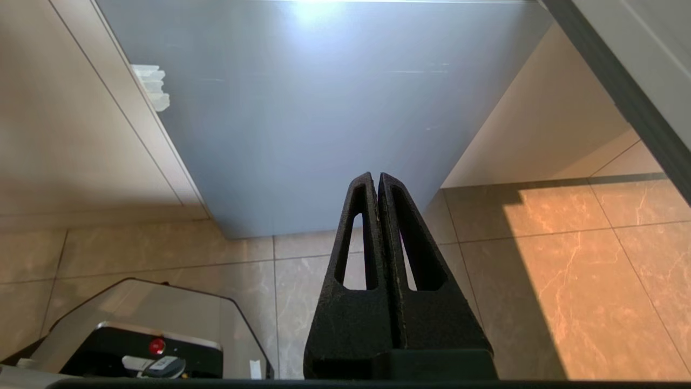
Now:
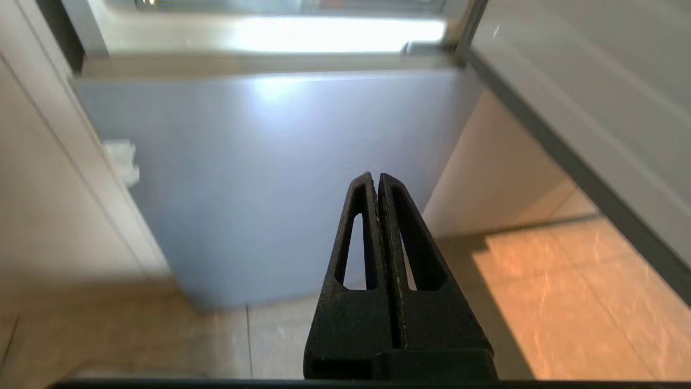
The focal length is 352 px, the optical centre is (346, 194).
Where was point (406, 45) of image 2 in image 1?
out of view
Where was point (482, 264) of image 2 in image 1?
[513, 218]
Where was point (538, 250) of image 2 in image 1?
[575, 207]
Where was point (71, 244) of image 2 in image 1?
[108, 165]
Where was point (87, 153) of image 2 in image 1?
[117, 73]
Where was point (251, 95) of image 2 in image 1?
[287, 18]
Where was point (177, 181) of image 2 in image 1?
[207, 109]
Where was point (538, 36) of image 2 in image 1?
out of view
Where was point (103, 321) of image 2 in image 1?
[141, 239]
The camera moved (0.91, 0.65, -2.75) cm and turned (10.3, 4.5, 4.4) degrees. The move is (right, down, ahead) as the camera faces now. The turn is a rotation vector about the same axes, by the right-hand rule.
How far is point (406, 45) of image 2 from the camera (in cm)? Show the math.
Match in image 1: out of view, so can't triangulate
Depth by eye ≈ 58.2 cm
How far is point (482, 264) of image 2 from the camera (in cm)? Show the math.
Match in image 1: (513, 218)
Lens distortion: small
Without the rotation = (513, 218) rotated by (-10.3, -4.5, -4.4) degrees = (488, 269)
Disparity in x = 488 - 482 = 6 px, too small to triangulate
Depth by eye ≈ 126.1 cm
